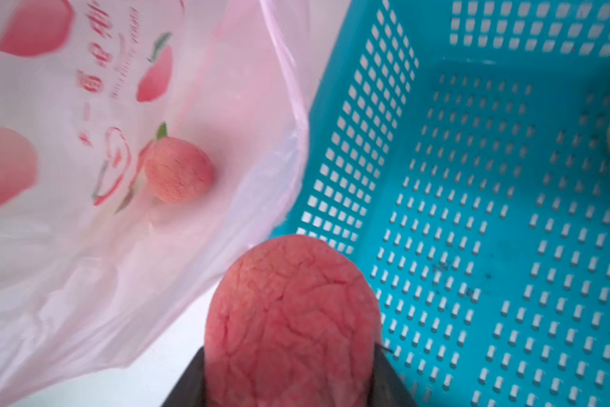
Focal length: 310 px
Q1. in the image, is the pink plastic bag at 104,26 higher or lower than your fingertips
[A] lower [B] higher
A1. [B]

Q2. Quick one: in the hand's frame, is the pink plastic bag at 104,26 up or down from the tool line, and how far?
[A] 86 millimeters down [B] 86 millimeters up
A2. [B]

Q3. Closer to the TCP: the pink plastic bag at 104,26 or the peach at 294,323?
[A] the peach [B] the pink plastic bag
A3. [A]

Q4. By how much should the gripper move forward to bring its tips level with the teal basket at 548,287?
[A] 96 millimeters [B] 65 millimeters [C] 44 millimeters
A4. [A]

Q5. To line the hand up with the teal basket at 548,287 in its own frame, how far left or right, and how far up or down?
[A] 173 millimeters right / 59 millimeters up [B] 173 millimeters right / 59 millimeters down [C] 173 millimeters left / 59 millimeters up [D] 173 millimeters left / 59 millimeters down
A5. [B]

